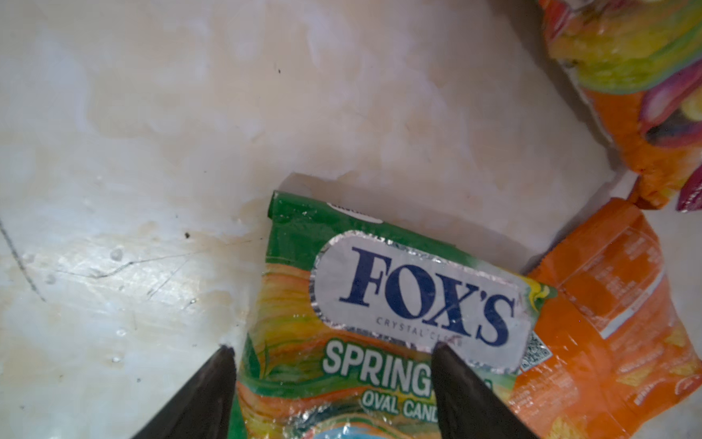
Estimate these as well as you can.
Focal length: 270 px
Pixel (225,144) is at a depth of 97 mm.
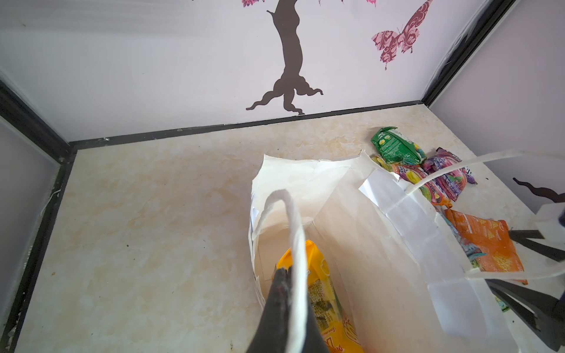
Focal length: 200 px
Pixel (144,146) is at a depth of 488 mm.
